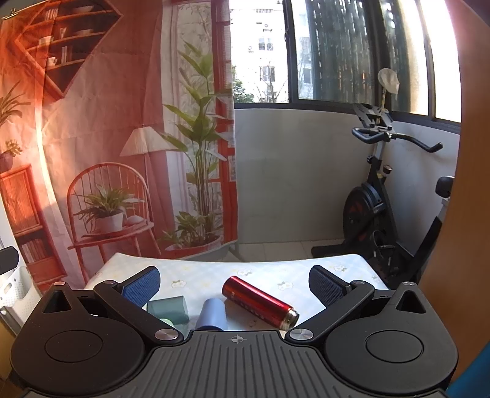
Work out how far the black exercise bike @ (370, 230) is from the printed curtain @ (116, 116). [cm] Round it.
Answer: 136
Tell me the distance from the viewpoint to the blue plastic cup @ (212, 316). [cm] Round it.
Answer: 42
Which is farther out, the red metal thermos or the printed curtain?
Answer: printed curtain
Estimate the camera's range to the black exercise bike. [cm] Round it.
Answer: 110
